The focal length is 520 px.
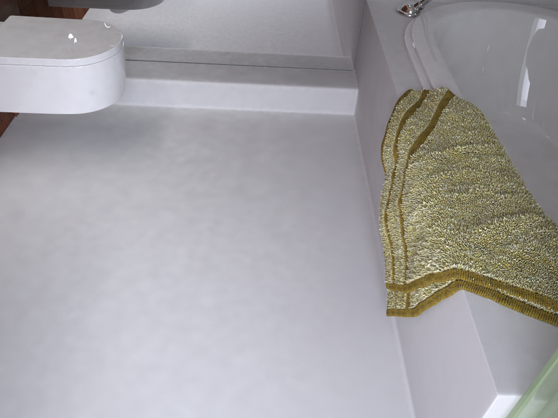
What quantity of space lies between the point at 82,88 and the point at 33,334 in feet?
2.66

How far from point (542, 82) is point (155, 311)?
176 centimetres

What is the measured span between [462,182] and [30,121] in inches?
69.7

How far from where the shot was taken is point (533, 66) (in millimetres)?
2110

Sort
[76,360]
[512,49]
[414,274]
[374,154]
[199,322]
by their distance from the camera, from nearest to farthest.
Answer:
[414,274] < [76,360] < [199,322] < [374,154] < [512,49]

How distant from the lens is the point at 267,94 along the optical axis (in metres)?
2.26

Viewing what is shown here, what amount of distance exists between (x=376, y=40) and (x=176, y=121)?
0.89 m

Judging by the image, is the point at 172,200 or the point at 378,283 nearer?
the point at 378,283

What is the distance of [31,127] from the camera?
83.8 inches

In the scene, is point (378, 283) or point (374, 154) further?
point (374, 154)

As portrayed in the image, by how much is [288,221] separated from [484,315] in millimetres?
906

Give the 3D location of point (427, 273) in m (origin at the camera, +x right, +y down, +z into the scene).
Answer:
(0.32, 0.14, 1.12)

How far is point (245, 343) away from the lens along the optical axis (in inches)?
55.9

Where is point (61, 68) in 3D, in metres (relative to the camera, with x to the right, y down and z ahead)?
(-0.70, -0.45, 1.68)

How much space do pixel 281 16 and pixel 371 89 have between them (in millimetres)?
547

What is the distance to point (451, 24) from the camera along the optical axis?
200 cm

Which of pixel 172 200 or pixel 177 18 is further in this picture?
pixel 177 18

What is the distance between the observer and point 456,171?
1.21 meters

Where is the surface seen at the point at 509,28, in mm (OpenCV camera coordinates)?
(926, -726, 2079)

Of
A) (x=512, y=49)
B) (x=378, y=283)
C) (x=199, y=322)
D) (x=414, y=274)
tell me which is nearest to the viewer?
(x=414, y=274)

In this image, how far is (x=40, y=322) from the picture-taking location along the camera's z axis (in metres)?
1.44

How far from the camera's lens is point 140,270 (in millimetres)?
1594

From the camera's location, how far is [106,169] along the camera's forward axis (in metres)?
1.95
